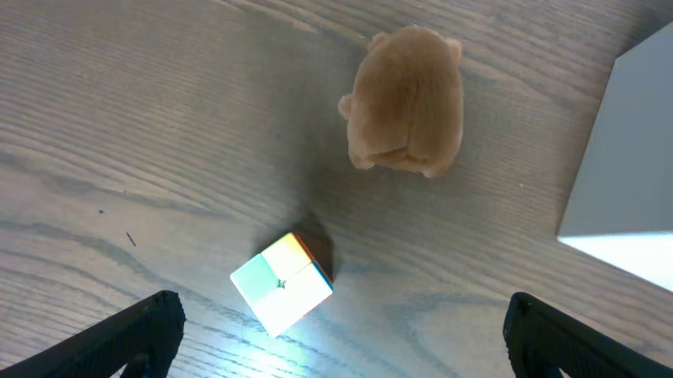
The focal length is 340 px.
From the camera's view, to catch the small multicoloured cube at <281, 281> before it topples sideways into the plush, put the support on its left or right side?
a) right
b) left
a
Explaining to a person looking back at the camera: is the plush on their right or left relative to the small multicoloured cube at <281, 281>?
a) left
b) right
a
